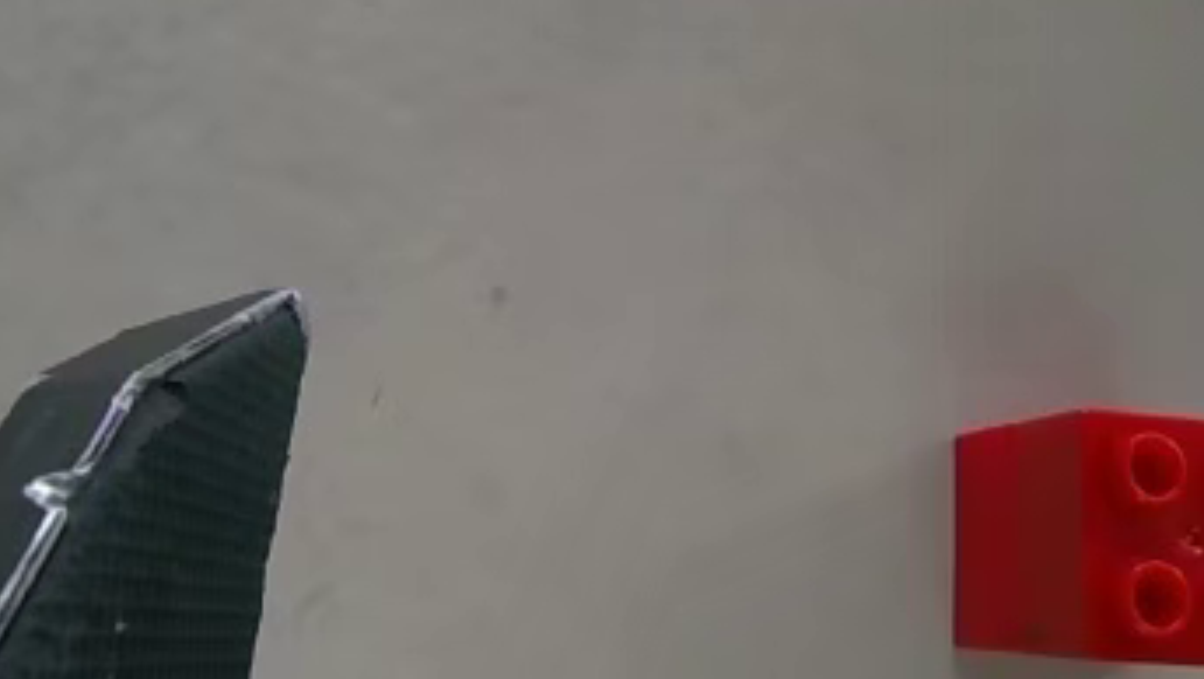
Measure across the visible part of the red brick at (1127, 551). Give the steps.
True size: about 3.1 cm
Endpoints: (1127, 411), (1127, 663)
Size in pixels = 663 - 411 = 252 px
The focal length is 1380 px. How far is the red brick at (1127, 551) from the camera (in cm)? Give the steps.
Depth = focal length * true size / size in pixels = 1380 * 3.1 / 252 = 17.0 cm
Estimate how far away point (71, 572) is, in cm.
6.5
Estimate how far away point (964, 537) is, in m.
0.195
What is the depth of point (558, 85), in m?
0.195
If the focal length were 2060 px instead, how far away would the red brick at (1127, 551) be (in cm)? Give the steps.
Depth = focal length * true size / size in pixels = 2060 * 3.1 / 252 = 25.3 cm
